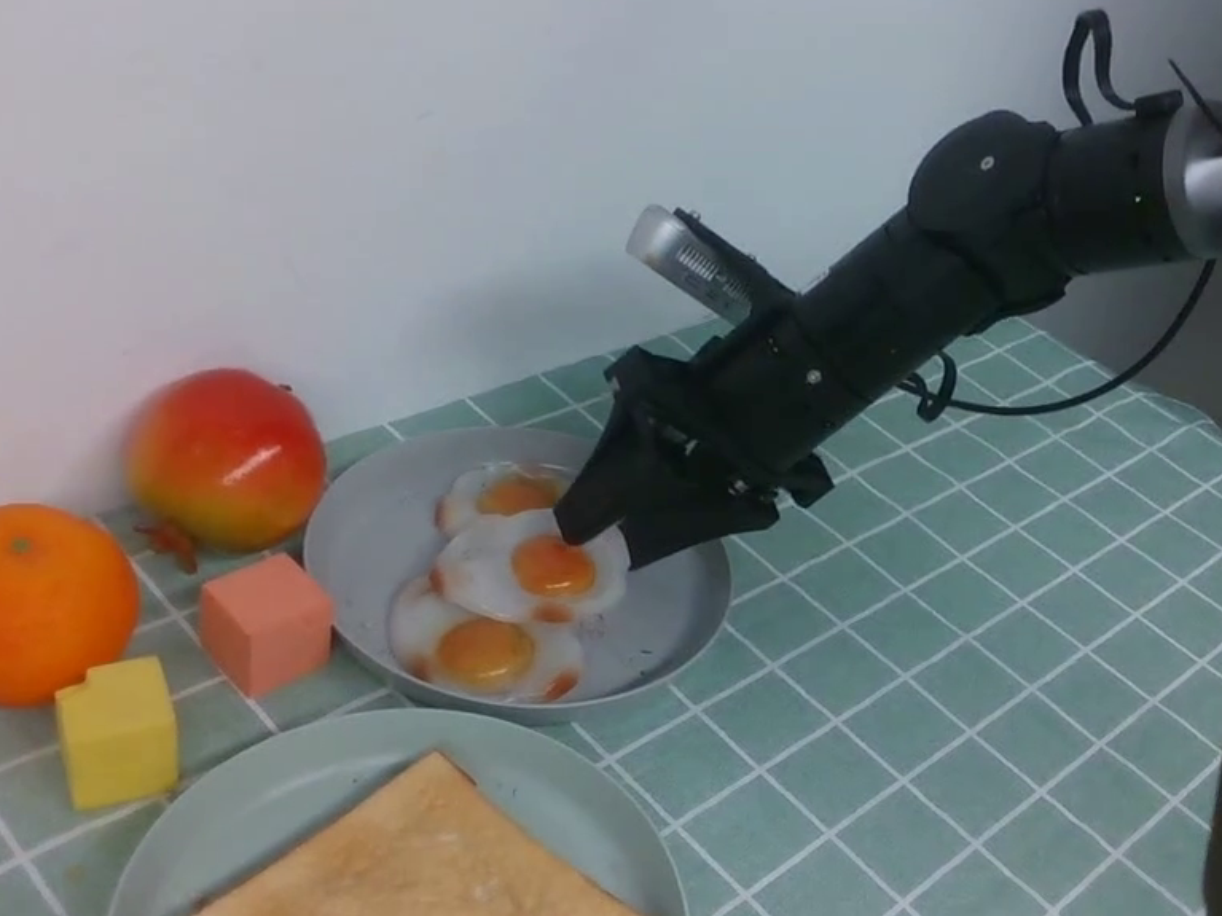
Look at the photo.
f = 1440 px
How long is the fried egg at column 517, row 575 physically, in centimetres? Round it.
Somewhere around 8 centimetres.

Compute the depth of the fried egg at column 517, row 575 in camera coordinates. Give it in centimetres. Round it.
Roughly 63 centimetres.

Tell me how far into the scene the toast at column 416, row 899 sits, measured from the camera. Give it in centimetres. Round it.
Close to 48 centimetres.

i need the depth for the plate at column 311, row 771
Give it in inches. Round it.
Somewhere near 21 inches.

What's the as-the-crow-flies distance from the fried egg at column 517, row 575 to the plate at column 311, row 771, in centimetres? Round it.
It's about 13 centimetres.

